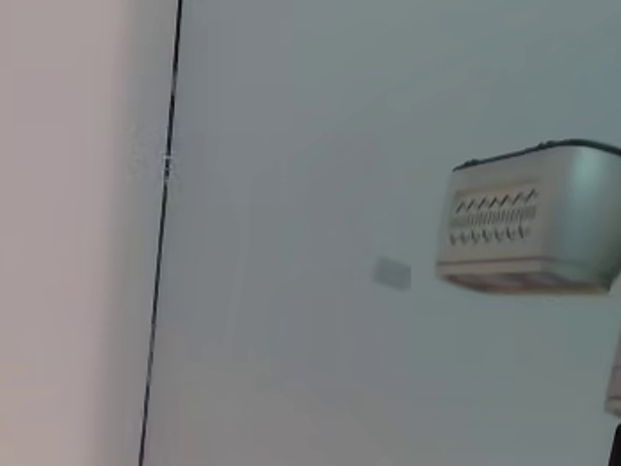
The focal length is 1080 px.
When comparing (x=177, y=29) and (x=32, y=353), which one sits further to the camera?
(x=177, y=29)

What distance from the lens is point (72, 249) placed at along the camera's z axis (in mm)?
827

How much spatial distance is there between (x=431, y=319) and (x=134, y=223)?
255 millimetres

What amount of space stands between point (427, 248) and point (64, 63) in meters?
0.307

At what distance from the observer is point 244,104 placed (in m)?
0.921

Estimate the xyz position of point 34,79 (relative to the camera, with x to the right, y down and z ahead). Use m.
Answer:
(-0.193, -0.109, 0.784)

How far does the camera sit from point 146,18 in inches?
35.88

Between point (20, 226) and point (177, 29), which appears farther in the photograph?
point (177, 29)

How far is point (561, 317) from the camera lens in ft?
2.673

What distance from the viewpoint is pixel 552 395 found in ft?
2.662

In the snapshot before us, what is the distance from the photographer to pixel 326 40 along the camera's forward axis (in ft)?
2.960

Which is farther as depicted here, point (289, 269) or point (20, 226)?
point (289, 269)

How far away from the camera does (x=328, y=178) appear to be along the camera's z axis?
889mm

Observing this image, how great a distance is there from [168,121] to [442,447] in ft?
1.178

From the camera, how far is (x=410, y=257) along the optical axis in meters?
0.859

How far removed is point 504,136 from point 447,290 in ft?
0.427

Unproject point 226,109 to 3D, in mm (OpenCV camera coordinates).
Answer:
(-71, -105, 926)

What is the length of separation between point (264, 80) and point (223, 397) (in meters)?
0.266

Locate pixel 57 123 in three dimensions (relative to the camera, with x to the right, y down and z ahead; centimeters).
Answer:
(-18.3, -8.0, 80.8)

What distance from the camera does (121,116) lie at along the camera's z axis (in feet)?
2.893

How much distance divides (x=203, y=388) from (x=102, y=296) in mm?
116
